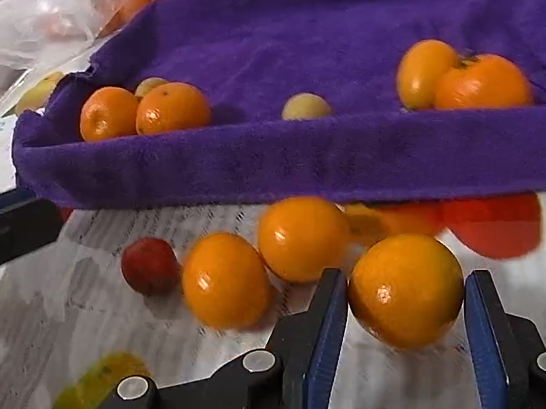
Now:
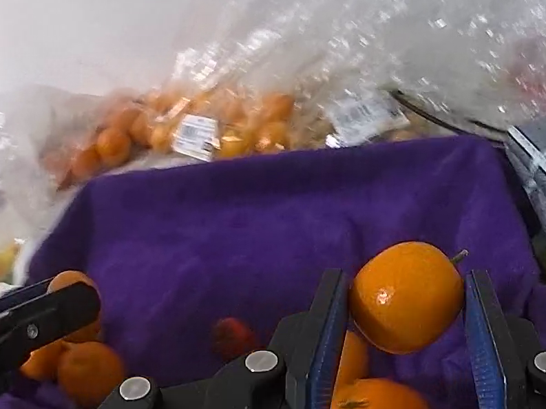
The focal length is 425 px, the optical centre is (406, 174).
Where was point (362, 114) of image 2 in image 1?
out of view
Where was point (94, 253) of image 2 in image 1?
[157, 57]
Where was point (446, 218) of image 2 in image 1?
[502, 11]
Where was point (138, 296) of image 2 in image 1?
[212, 73]
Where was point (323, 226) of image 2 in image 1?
[395, 17]
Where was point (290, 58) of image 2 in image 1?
out of view
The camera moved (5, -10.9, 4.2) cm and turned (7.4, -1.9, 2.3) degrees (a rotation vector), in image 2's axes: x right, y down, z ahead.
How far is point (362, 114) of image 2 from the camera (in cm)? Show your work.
Match in image 1: out of view, so can't triangulate
Depth by eye ≈ 31.7 cm
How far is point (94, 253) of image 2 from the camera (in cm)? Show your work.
Match in image 1: (157, 57)
Lens distortion: too large to triangulate
Depth by eye ≈ 26.3 cm
